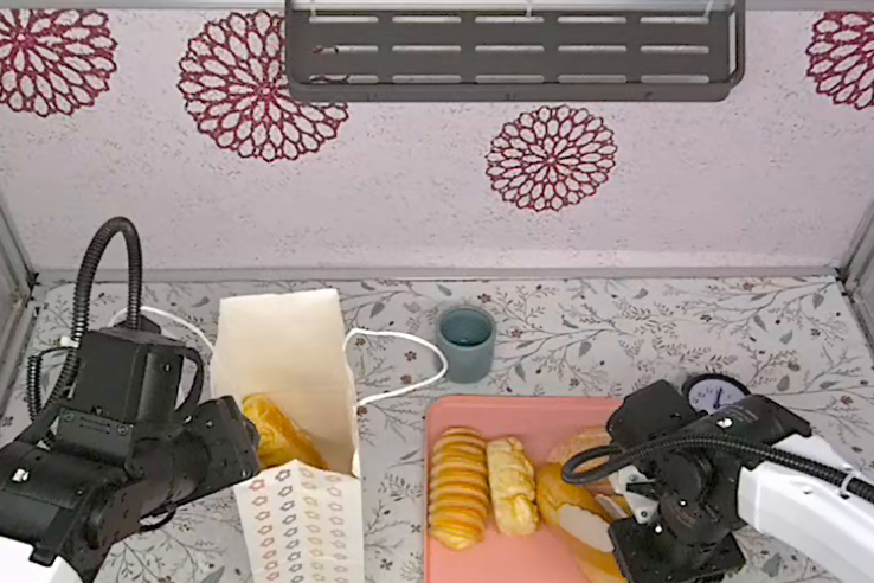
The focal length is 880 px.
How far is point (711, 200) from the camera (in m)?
1.206
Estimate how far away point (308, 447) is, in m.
0.984
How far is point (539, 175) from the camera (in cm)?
117.8
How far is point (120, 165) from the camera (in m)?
1.140
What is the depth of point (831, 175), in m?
1.171
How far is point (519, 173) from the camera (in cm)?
116.9
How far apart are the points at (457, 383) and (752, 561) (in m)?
0.396
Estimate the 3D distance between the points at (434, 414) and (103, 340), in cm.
59.1
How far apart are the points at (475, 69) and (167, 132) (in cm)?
40.2
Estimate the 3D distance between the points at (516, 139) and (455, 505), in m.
0.477
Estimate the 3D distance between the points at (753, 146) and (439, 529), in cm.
64.0
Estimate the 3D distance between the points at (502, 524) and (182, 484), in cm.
42.1
